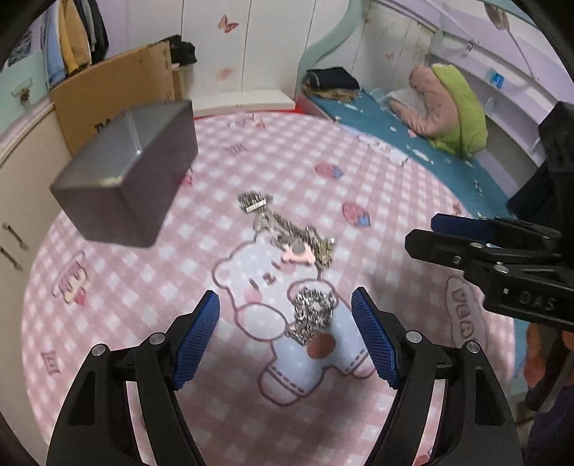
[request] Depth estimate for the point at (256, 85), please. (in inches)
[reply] 48.1
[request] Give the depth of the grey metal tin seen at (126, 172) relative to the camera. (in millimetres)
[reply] 111
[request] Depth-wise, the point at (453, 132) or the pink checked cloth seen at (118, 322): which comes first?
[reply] pink checked cloth seen at (118, 322)
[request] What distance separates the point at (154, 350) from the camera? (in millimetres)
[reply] 62
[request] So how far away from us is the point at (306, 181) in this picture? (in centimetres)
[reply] 22.1
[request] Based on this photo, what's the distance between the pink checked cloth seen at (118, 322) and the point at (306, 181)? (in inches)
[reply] 8.4
